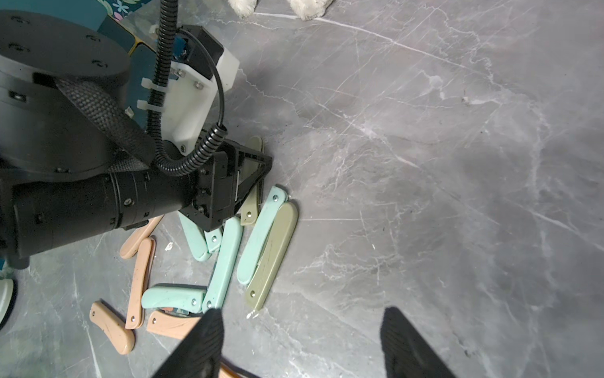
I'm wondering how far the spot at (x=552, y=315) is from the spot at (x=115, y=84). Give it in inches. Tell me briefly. Straight line: 11.2 inches.
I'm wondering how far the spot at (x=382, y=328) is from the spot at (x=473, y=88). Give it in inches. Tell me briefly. Straight line: 8.6 inches.
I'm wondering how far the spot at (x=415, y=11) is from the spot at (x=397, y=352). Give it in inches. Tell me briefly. Straight line: 12.0 inches.
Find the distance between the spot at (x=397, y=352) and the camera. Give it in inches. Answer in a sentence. I'd estimate 3.3 inches.
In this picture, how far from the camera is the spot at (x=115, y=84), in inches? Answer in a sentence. Its depth is about 5.0 inches.
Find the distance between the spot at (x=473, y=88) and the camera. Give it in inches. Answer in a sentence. It's 9.2 inches away.
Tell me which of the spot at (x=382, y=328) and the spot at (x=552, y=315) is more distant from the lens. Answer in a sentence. The spot at (x=552, y=315) lies farther out.
